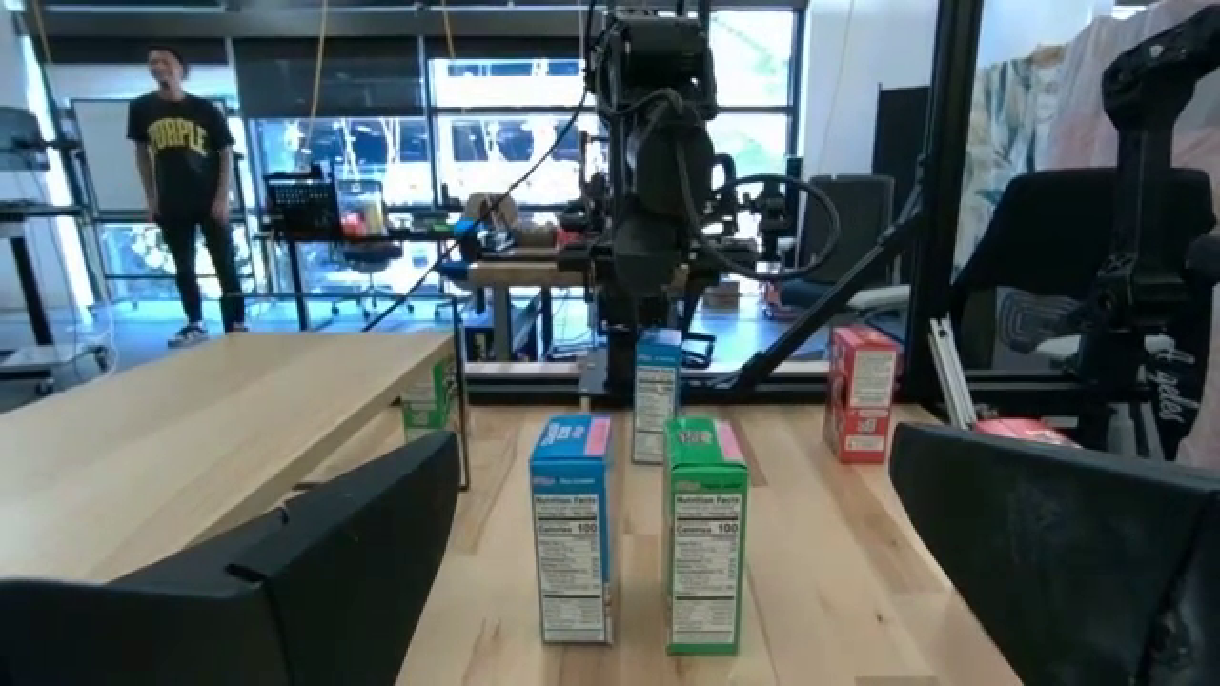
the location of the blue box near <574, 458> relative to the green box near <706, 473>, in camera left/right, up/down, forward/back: 2.9in left, 0.3in up and 0.5in forward
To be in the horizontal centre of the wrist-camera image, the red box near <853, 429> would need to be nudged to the left.
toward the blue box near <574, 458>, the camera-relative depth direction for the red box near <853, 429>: closer
